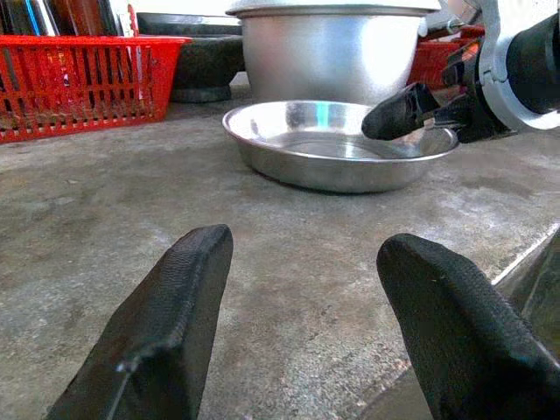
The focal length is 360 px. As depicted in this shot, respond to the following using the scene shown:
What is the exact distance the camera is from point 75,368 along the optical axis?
4.23 inches

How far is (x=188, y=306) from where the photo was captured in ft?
0.21

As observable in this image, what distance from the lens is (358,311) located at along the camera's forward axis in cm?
13.4

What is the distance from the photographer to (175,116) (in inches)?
16.38

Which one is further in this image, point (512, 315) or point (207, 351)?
point (207, 351)

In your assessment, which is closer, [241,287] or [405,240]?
[405,240]

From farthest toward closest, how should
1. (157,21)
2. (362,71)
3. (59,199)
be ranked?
(157,21), (362,71), (59,199)

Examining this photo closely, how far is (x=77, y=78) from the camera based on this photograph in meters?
0.32

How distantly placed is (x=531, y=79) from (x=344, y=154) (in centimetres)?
13.7

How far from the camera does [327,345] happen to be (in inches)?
4.66

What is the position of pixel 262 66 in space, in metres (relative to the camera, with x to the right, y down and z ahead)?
(-0.022, -0.144, 0.359)

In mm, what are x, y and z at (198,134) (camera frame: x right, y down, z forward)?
(-85, -73, 348)

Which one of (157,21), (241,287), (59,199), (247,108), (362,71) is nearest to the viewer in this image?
(241,287)

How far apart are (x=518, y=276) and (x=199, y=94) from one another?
1.435ft

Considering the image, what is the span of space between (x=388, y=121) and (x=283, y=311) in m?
0.19

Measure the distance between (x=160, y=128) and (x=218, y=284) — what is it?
1.012 ft

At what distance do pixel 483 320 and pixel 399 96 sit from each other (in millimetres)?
224

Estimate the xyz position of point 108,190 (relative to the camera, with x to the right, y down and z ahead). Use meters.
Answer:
(-0.113, -0.012, 0.226)

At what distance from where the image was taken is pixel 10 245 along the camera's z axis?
0.17 metres

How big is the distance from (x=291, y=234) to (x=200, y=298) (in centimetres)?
11.4

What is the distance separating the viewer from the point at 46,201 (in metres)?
0.21

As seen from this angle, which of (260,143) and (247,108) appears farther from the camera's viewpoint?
(247,108)

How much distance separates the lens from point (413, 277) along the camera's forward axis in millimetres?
85
